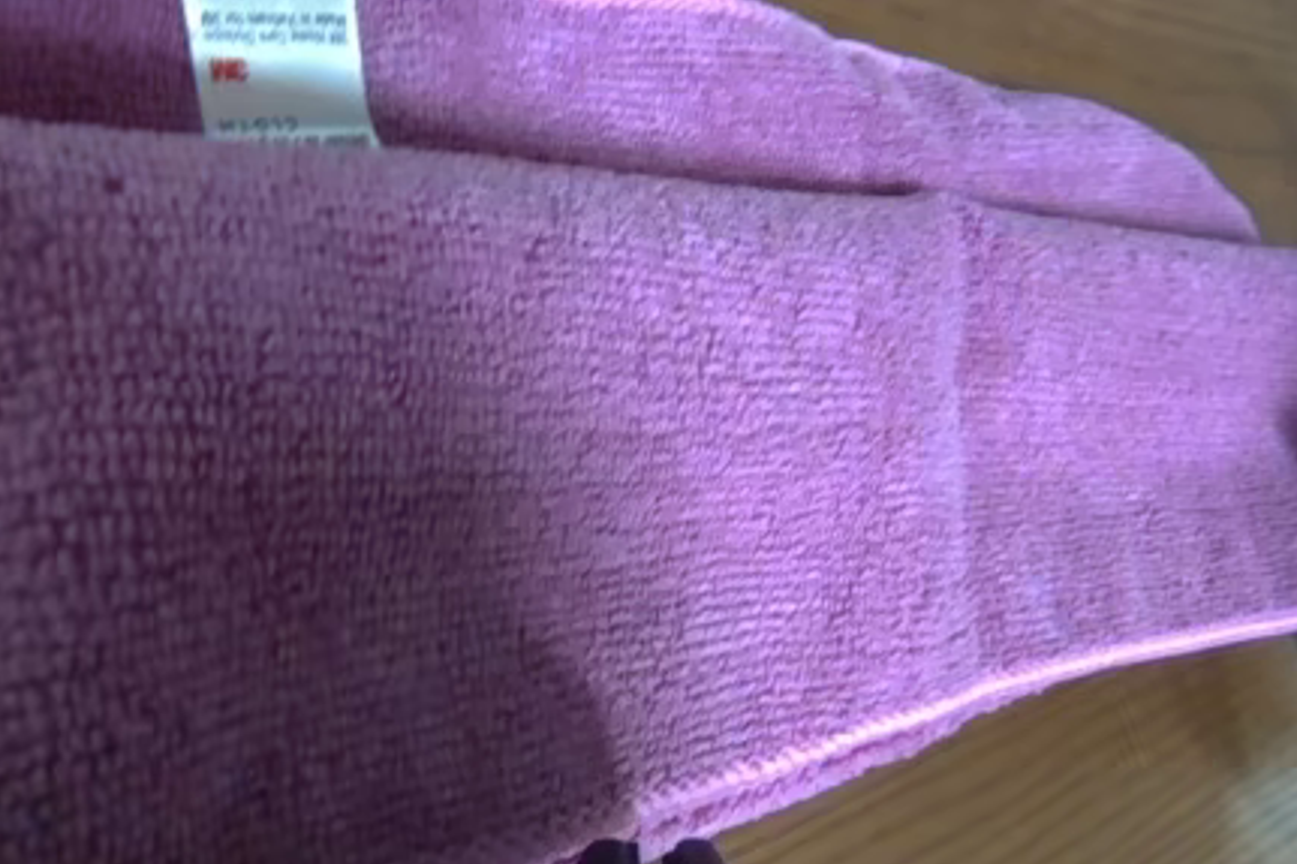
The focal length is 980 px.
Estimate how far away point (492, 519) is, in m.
0.10
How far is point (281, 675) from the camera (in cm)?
8.7
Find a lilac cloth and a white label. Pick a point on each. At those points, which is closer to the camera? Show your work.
Lilac cloth: at (651, 85), depth ~ 14.6 cm
White label: at (269, 43), depth ~ 11.4 cm
Compare the depths: 11.4 < 14.6
Closer to the camera: white label
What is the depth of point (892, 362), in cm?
14.2
